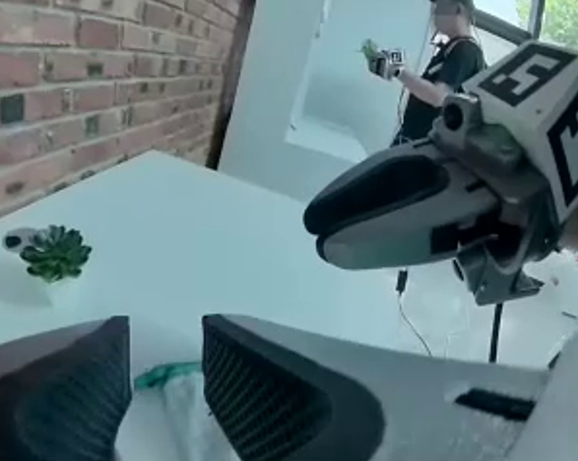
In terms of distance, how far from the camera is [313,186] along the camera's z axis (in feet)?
4.02

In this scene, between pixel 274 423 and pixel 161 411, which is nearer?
pixel 274 423

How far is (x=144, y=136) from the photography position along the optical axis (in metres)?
0.64

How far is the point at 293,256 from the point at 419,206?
35.4cm

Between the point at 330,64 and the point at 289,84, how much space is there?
127.6cm

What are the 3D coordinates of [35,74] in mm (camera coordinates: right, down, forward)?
(-331, -212, 257)

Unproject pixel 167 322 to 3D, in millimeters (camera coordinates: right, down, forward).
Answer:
(-129, 109, 311)

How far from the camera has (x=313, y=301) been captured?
0.44 meters

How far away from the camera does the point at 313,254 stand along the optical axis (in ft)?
1.79

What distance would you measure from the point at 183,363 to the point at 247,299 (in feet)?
0.44

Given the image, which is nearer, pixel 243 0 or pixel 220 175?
pixel 220 175

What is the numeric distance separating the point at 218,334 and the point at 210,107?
1087mm

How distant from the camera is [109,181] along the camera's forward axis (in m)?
0.49

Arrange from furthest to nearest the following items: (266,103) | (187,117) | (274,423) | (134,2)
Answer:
(266,103)
(187,117)
(134,2)
(274,423)

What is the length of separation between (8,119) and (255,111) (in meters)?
0.94

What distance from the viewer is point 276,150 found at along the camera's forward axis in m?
1.16

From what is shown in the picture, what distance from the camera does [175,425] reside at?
0.716ft

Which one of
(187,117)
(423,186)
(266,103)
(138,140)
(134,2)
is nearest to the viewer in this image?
(423,186)

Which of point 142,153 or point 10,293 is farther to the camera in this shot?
point 142,153

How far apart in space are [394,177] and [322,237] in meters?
0.08

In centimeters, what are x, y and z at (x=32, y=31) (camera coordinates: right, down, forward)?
(-31.1, -25.8, 21.9)

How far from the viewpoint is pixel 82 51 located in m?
0.32

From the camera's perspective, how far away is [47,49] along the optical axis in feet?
0.85
